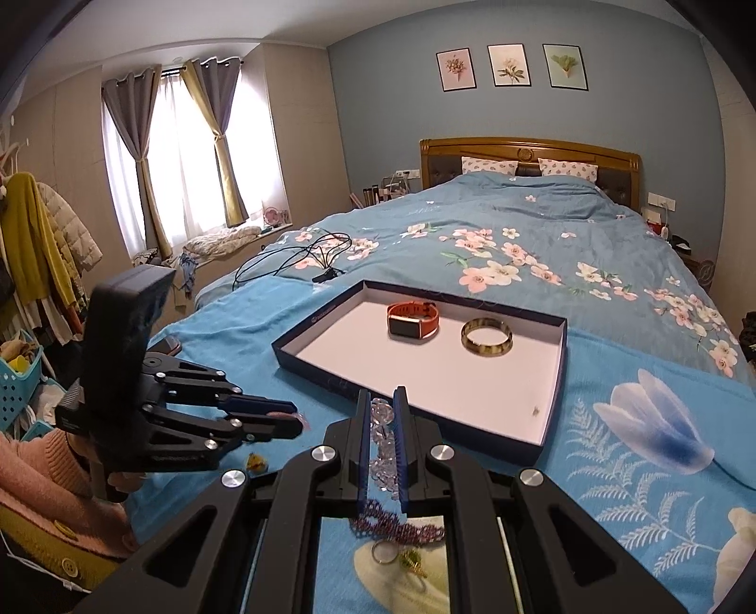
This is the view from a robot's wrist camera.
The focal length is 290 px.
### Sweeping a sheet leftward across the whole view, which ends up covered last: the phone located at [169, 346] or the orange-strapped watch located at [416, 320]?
the phone

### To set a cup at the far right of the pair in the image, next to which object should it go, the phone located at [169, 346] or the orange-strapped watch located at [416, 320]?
the orange-strapped watch

